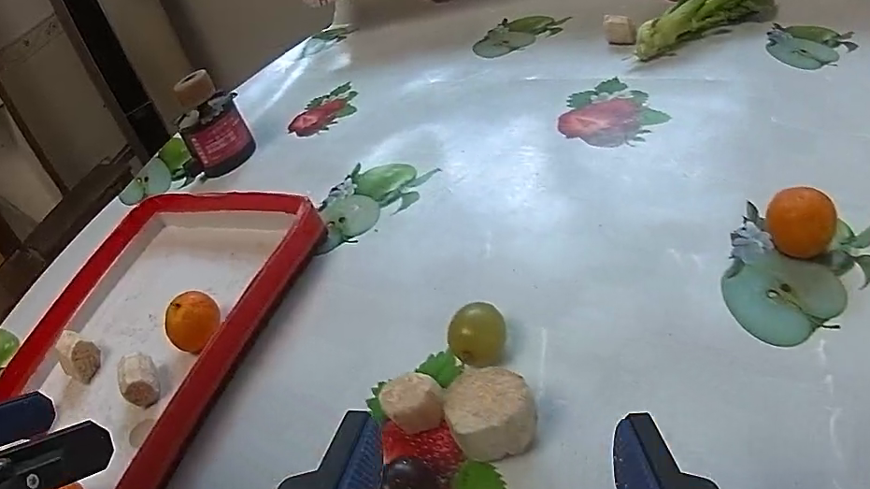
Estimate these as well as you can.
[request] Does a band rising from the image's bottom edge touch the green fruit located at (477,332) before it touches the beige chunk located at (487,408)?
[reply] No.
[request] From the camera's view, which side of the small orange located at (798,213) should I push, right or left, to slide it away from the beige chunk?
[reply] Left.
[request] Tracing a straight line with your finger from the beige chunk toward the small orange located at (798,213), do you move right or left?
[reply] Right.
